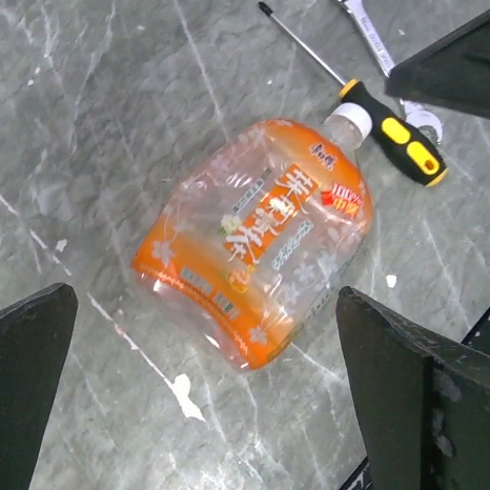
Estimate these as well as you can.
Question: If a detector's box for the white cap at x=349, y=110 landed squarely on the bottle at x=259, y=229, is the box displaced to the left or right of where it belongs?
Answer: left

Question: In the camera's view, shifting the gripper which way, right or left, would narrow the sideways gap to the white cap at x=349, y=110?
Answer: right

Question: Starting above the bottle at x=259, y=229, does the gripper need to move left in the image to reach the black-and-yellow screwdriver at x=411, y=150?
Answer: no

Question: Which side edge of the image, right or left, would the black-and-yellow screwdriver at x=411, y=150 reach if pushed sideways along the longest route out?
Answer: left

